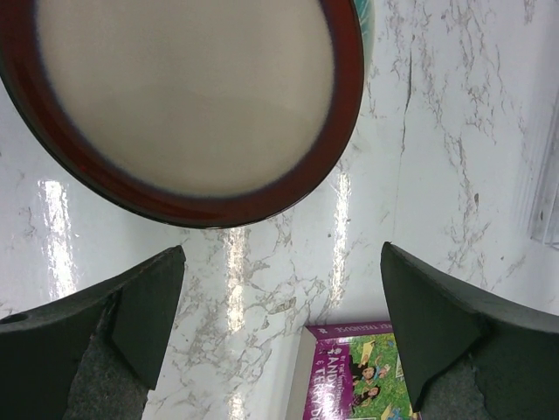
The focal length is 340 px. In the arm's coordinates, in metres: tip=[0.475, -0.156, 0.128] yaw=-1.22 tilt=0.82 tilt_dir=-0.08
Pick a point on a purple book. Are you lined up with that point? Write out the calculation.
Purple book: at (348, 376)
Where the gripper would land if lowered straight down: (243, 230)
Error right in the picture: about 0.107 m
Error up in the picture: about -0.151 m
Picture right, in the arm's axes = (cos(yaw), sin(yaw)) = (cos(-1.22), sin(-1.22)) = (0.344, -0.939)
Picture up, in the arm's axes = (-sin(yaw), cos(yaw)) = (0.939, 0.344)
Move = error right * picture right + error up * picture up = 0.107 * (0.344, -0.939) + (-0.151) * (0.939, 0.344) = (-0.105, -0.152) m
Goal = tip + move = (0.475, -0.156) + (-0.105, -0.152) = (0.370, -0.308) m
Distance to move = sqrt((-0.105)^2 + (-0.152)^2) = 0.185 m
Lined up (within 0.02 m)? 0.185 >= 0.02, so no
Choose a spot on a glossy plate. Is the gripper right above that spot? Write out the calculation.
Glossy plate: at (22, 66)
Where the gripper would land if lowered straight down: (243, 230)
Error right in the picture: about -0.099 m
Error up in the picture: about 0.082 m
Picture right, in the arm's axes = (cos(yaw), sin(yaw)) = (cos(-1.22), sin(-1.22)) = (0.344, -0.939)
Picture up, in the arm's axes = (-sin(yaw), cos(yaw)) = (0.939, 0.344)
Move = error right * picture right + error up * picture up = -0.099 * (0.344, -0.939) + 0.082 * (0.939, 0.344) = (0.043, 0.121) m
Goal = tip + move = (0.475, -0.156) + (0.043, 0.121) = (0.518, -0.035) m
Distance to move = sqrt(0.043^2 + 0.121^2) = 0.128 m
Lined up (within 0.02 m)? 0.128 >= 0.02, so no
